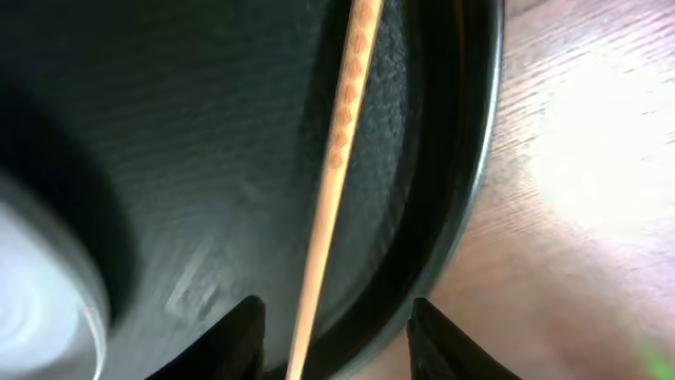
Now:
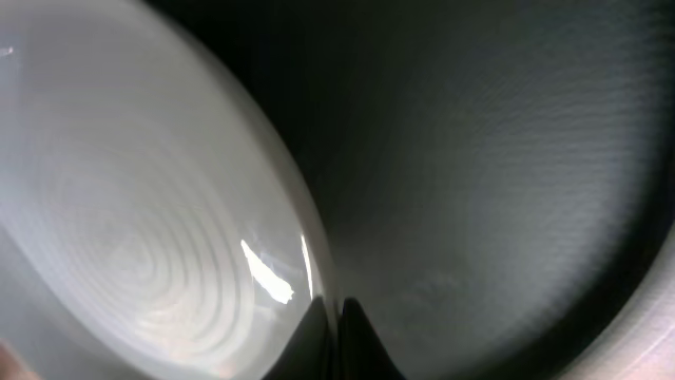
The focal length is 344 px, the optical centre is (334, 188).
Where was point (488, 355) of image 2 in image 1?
[372, 248]
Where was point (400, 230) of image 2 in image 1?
[167, 133]
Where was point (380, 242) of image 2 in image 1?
[156, 160]
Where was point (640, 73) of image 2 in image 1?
out of view
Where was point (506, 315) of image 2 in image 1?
[362, 190]
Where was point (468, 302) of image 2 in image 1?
[309, 193]
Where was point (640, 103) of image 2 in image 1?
out of view
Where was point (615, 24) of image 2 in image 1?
out of view
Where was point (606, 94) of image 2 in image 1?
out of view
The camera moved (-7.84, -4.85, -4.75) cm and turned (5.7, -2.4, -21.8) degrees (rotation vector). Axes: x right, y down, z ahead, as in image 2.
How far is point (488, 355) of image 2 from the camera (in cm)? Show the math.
In image 1: (372, 248)
Lens distortion: small
Corrected for the turn = (372, 248) rotated by (-5.7, 2.4, 21.8) degrees = (355, 296)
Disparity in x = 355 − 488 = -133 px
Pixels from centre = 355 − 334 = 21 px
Depth = (focal length × move right − pixels from centre × move ahead) ÷ disparity = (344 × (-7.84) − 21 × (-4.75)) ÷ (-133) = (-2696.96 − (-99.75)) ÷ (-133) = -2597.21 ÷ (-133) = 19.5 cm
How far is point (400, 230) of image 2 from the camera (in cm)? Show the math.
In image 1: (167, 133)
Lens distortion: small
Corrected for the turn = (167, 133) rotated by (-5.7, 2.4, 21.8) degrees = (212, 114)
Disparity in x = 212 − 400 = -188 px
Pixels from centre = 212 − 334 = -122 px
Depth = (focal length × move right − pixels from centre × move ahead) ÷ disparity = (344 × (-7.84) − (-122) × (-4.75)) ÷ (-188) = (-2696.96 − 579.5) ÷ (-188) = -3276.46 ÷ (-188) = 17.4 cm
